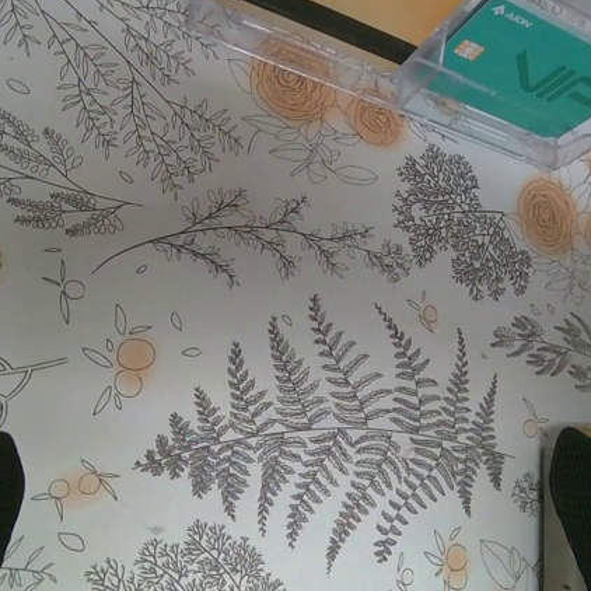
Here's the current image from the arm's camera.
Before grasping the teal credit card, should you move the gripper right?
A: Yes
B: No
A
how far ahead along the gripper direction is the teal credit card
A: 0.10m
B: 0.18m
B
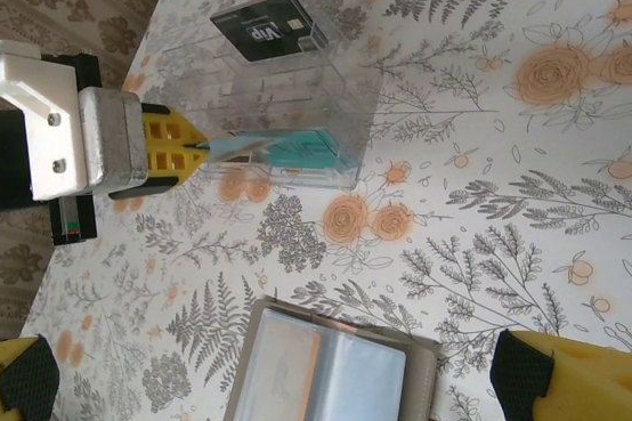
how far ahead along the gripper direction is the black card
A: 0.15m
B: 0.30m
B
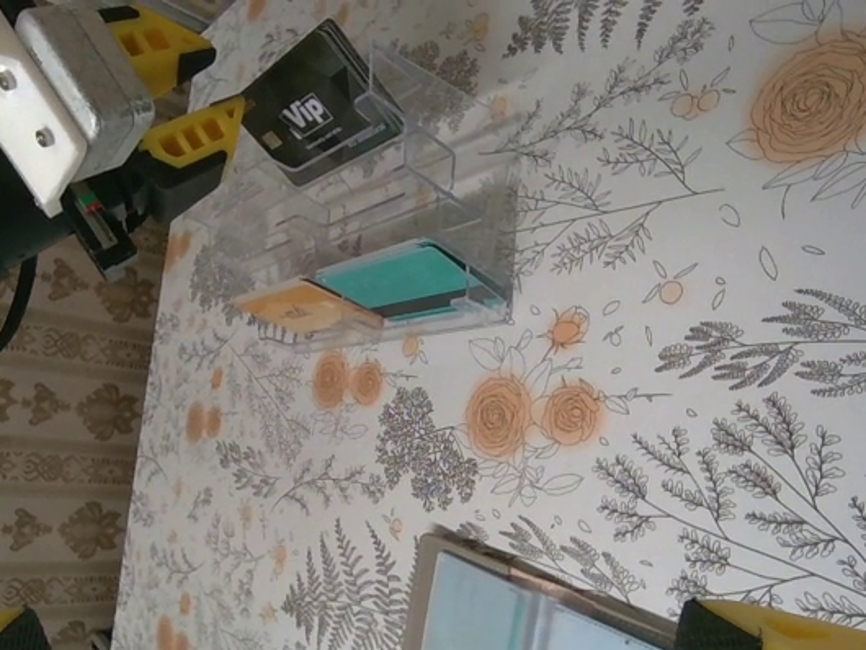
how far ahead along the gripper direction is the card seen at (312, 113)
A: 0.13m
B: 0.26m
B
